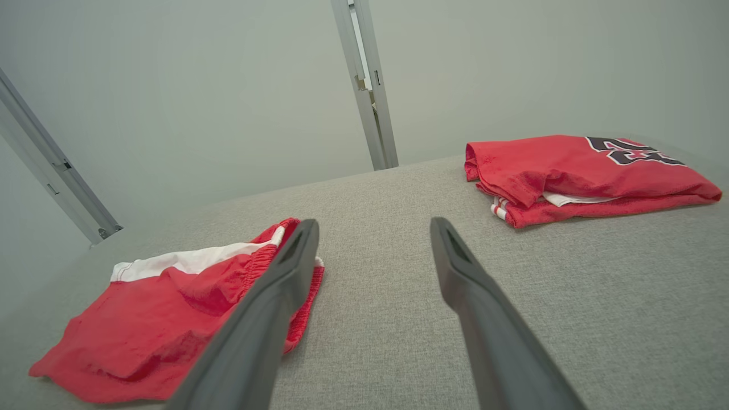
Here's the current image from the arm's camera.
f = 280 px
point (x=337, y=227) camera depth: 36.0 centimetres.
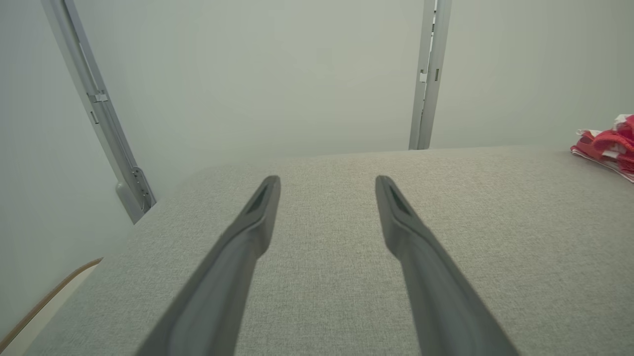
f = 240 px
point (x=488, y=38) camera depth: 67.6 centimetres.
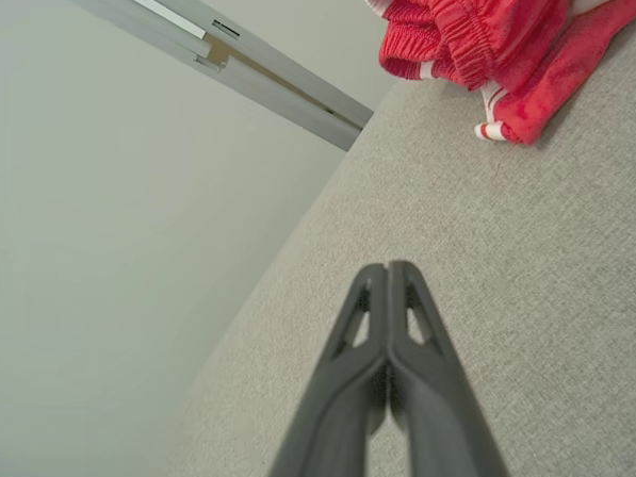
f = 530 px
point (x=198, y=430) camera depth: 48.9 centimetres.
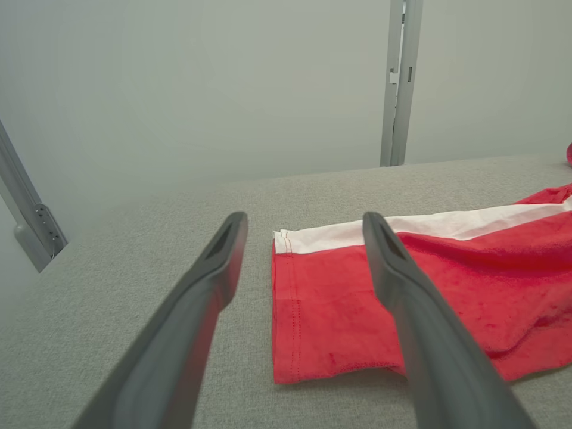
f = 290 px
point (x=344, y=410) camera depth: 19.4 centimetres.
